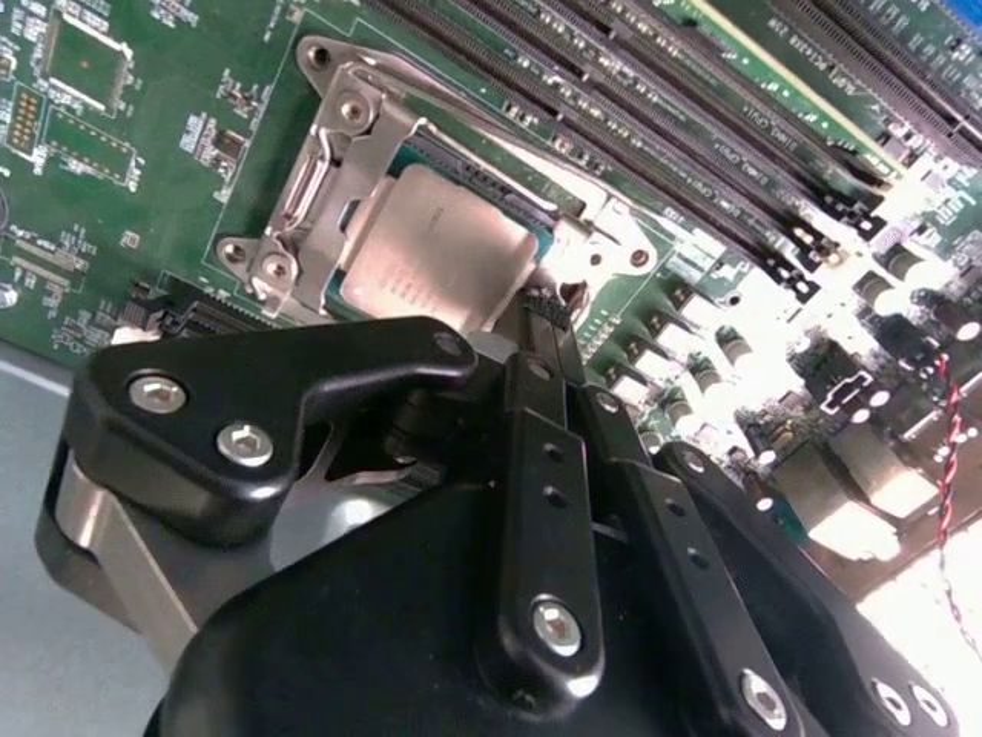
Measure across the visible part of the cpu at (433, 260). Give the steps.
Actual span ≈ 4.0 cm
Edge pixels: (369, 225), (505, 301)
Span in pixels = sqrt((505 - 369)^2 + (301 - 225)^2) = 156 px
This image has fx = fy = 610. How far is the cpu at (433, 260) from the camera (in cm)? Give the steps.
Depth = focal length * actual span / span in pixels = 610 * 4.0 / 156 = 15.6 cm
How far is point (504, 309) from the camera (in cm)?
16.5
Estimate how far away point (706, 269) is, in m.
0.168
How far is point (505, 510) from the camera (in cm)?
7.8
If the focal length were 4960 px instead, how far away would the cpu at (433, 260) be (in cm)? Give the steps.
Depth = focal length * actual span / span in pixels = 4960 * 4.0 / 156 = 127.2 cm
